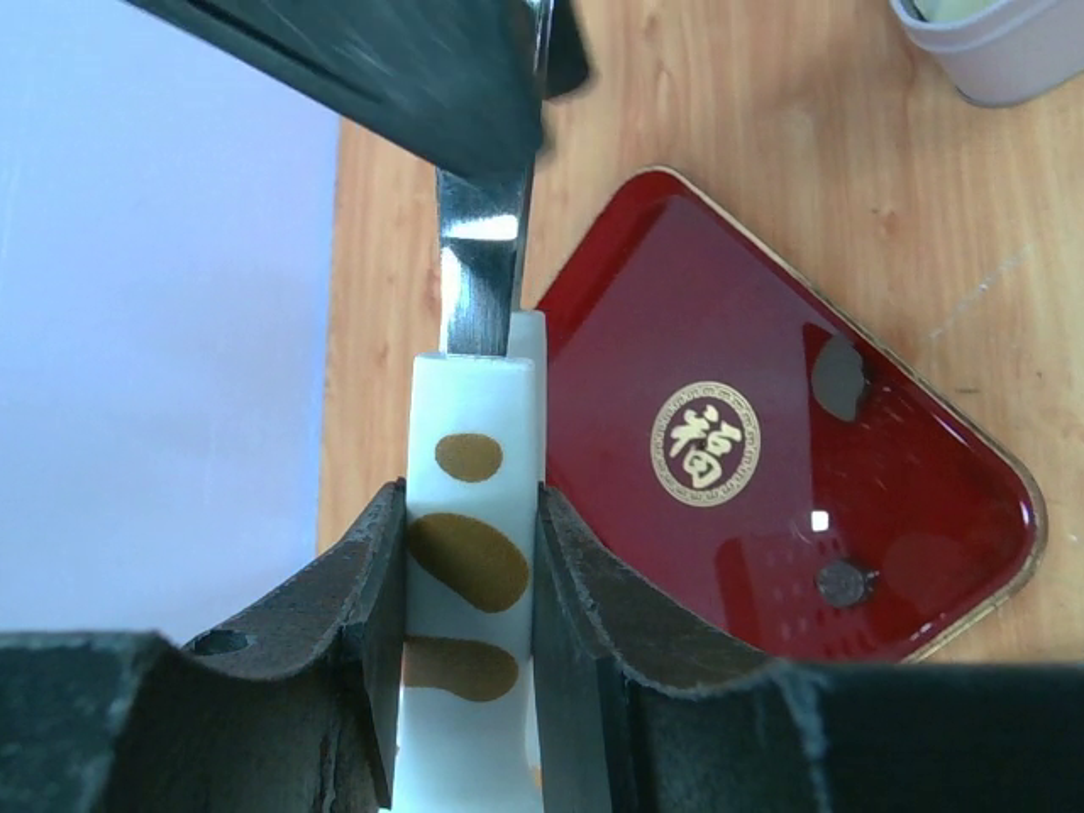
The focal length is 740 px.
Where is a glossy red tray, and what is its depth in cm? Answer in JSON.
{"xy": [829, 515], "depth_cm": 28.0}
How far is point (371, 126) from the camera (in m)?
0.092
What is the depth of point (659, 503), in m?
0.341
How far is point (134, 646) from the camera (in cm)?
3.5
